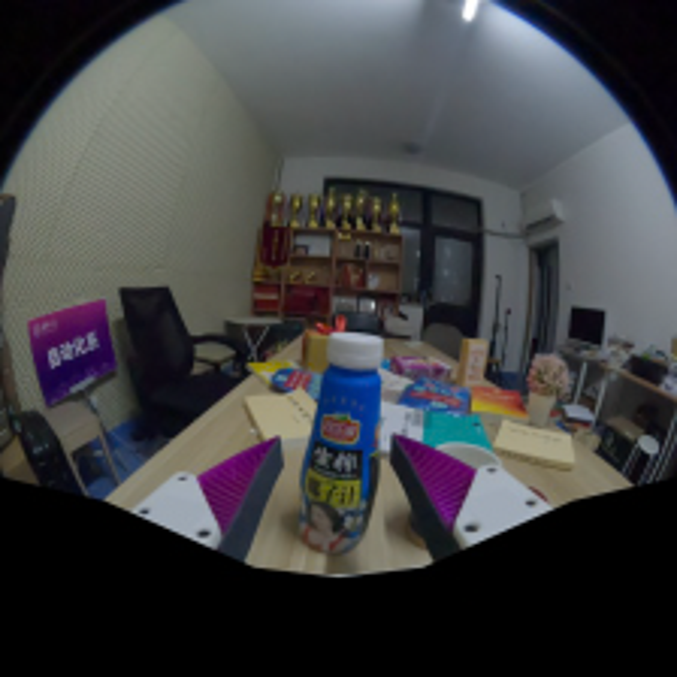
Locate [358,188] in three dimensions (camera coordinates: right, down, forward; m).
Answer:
(0.246, -2.022, 3.199)

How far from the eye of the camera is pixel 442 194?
10.415ft

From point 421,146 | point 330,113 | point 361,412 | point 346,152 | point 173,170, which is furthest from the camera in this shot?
point 346,152

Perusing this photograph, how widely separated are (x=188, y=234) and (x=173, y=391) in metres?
1.272

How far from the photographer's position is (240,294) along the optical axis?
9.268ft

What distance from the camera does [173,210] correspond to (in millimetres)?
1451

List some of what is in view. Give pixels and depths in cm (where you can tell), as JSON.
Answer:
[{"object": "bottle", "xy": [343, 448], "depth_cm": 17.7}, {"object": "purple sign", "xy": [71, 349]}, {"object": "shelf", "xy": [336, 261], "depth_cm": 311.9}, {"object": "black chair", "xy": [167, 343], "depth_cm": 126.4}]

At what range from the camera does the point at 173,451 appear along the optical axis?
317 mm

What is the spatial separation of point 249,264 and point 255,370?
2517 millimetres

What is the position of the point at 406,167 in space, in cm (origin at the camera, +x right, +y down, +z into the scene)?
(94.0, -239.8, 309.2)

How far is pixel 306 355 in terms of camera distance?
0.798 m

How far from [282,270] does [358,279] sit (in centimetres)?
91.9

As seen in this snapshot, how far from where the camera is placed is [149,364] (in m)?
1.078

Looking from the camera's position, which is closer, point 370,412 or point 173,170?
point 370,412

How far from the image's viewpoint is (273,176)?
3.013 metres

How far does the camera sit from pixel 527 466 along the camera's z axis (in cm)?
32.8

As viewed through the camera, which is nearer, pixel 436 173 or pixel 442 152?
pixel 442 152

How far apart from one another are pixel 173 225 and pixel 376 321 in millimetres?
1984
